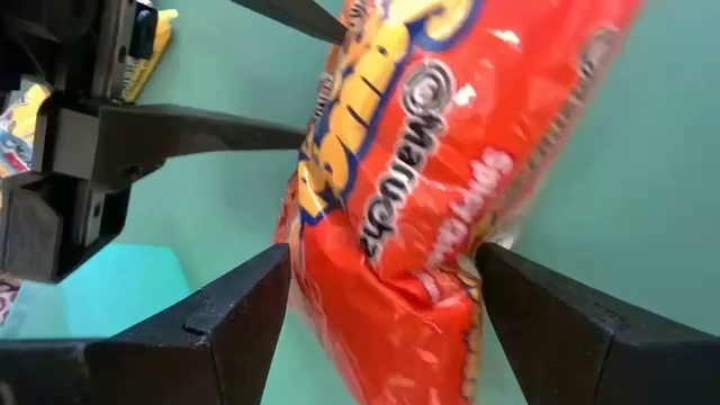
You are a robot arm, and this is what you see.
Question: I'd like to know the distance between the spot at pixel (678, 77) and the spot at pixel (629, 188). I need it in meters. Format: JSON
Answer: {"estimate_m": 0.032}

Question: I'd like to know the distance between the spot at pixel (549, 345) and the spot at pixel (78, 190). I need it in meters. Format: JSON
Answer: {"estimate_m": 0.154}

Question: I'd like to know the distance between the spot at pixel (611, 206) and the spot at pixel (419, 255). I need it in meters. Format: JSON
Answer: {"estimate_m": 0.063}

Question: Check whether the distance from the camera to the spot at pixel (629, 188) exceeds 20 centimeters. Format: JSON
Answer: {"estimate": false}

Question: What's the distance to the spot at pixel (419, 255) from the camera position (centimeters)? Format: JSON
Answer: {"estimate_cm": 8.9}

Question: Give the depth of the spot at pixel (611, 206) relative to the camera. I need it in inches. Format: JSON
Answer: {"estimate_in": 4.2}

